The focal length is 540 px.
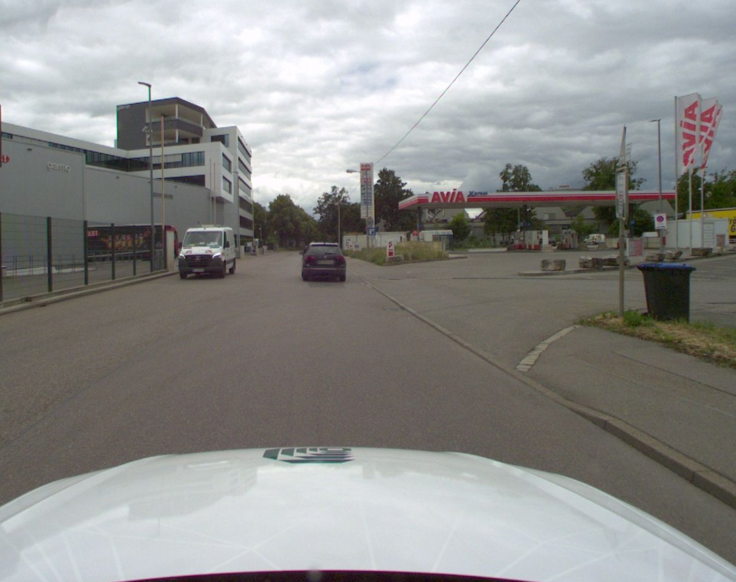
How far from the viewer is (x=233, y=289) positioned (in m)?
17.3

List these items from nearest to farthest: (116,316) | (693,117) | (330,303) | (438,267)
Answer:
(116,316), (330,303), (438,267), (693,117)

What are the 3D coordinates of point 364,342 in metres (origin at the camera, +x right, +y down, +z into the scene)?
(-0.12, 0.80, 8.80)

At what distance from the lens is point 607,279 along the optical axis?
21272 mm

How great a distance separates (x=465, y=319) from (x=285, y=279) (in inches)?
485

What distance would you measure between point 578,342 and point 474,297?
267 inches

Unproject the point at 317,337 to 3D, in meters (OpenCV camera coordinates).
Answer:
(-0.90, 0.75, 8.96)

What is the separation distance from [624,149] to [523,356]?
202 inches

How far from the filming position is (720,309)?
12314 mm

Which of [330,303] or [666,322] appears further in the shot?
[330,303]

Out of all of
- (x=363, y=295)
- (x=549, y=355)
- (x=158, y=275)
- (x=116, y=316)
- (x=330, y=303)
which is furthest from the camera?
(x=158, y=275)

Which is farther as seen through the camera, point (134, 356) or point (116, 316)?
point (116, 316)

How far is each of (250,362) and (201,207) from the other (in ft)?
227

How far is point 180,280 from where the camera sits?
71.3 ft

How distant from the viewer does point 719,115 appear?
36.0 meters

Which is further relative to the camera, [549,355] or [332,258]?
[332,258]

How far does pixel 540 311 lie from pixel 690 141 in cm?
2936

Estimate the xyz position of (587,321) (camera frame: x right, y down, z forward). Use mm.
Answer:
(3909, 518, 10607)

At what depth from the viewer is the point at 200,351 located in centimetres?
761

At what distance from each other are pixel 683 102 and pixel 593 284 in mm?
23996

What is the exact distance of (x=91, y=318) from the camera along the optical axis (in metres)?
10.5

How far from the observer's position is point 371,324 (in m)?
10.7

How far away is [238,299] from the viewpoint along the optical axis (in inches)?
569
